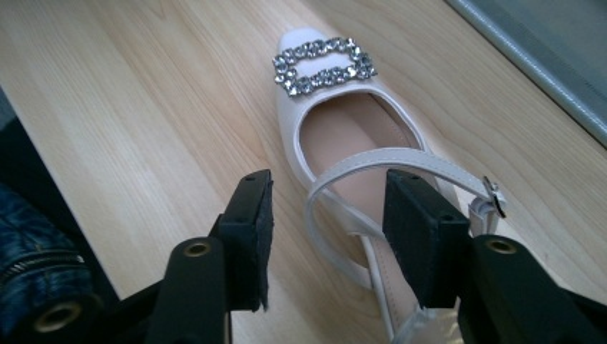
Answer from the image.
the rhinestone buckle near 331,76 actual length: 55 millimeters.
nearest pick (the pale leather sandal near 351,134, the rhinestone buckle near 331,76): The rhinestone buckle.
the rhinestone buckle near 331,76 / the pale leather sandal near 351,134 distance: 50 millimeters.
